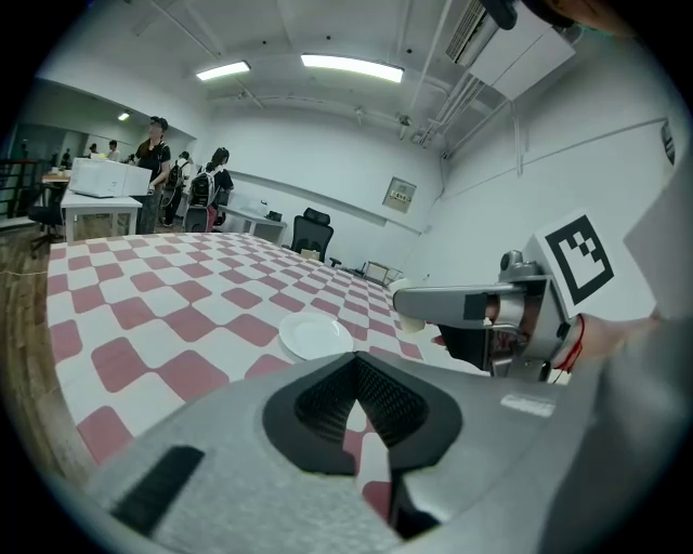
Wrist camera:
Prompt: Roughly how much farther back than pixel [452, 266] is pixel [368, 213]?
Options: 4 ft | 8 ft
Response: 4 ft

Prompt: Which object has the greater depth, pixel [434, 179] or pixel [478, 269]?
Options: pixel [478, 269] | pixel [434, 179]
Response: pixel [434, 179]

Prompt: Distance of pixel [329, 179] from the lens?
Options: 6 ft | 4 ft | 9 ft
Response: 9 ft

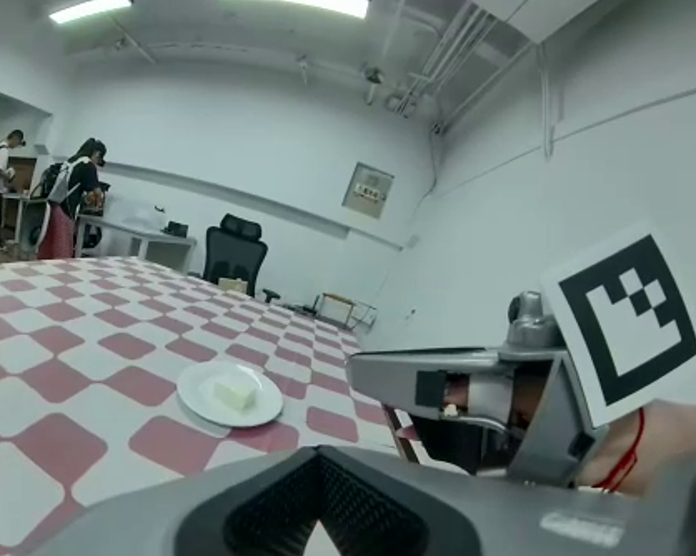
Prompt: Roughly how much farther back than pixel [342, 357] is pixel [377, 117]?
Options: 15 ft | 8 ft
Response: 8 ft

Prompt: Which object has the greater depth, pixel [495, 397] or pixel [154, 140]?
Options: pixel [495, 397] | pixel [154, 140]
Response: pixel [154, 140]

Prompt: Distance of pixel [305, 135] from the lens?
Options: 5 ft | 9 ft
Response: 9 ft

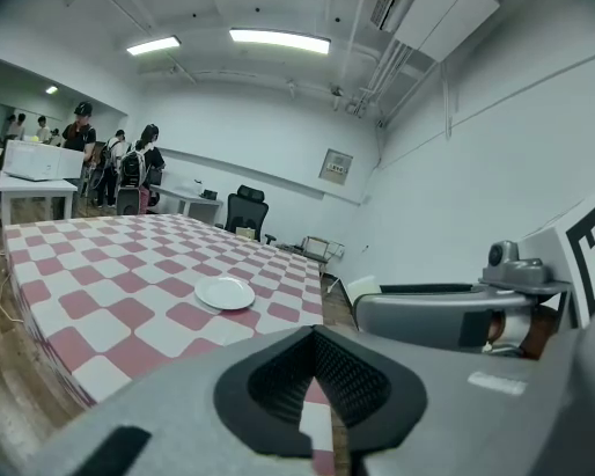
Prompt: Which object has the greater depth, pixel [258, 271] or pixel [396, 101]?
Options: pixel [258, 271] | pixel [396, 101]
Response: pixel [396, 101]

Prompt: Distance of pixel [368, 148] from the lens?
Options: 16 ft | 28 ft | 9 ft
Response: 9 ft

